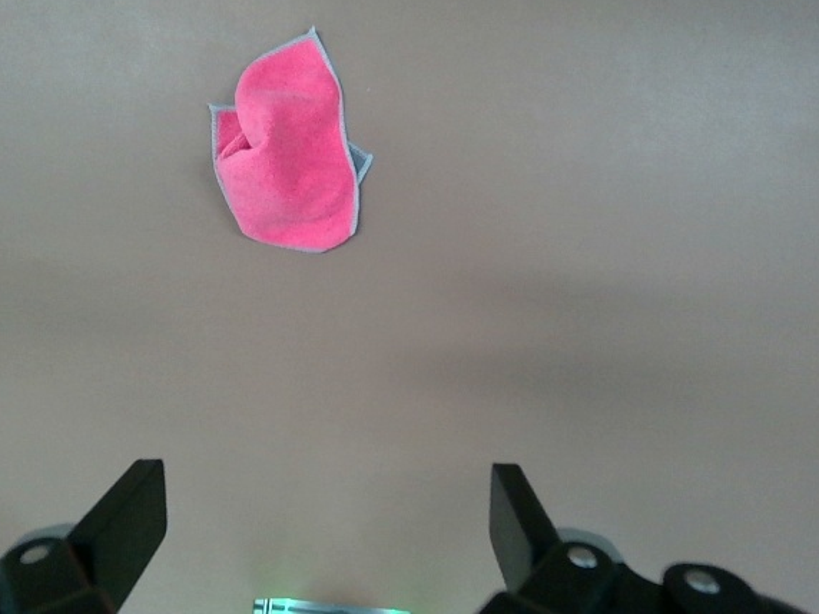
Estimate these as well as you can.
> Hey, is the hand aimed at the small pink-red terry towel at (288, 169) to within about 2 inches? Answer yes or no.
no
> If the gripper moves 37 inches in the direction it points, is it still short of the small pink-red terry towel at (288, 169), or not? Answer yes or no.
no
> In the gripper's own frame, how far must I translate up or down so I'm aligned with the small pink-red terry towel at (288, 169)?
4.5 inches up
